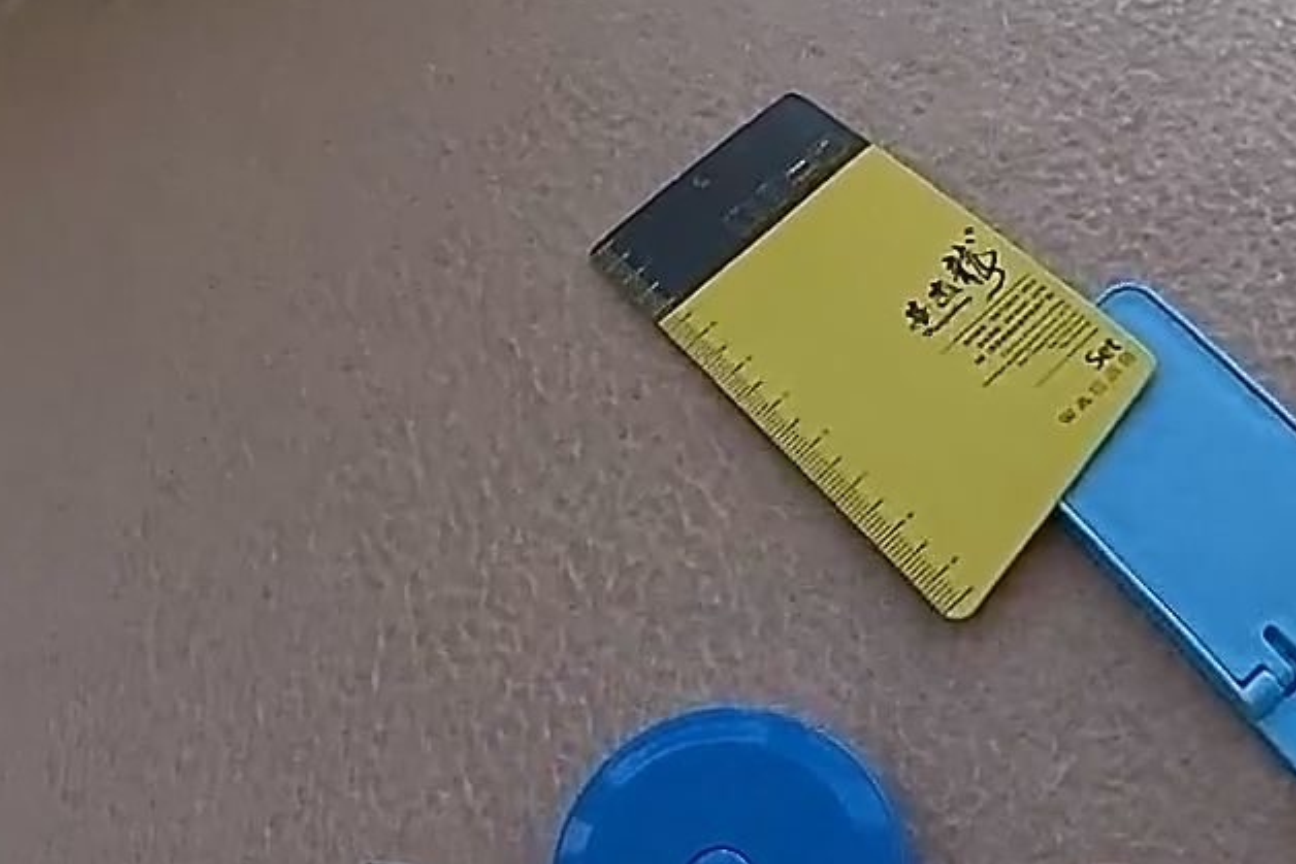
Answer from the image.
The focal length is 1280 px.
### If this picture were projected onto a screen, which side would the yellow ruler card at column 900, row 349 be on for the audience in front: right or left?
Right.

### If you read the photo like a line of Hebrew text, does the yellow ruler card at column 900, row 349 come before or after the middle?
Before.

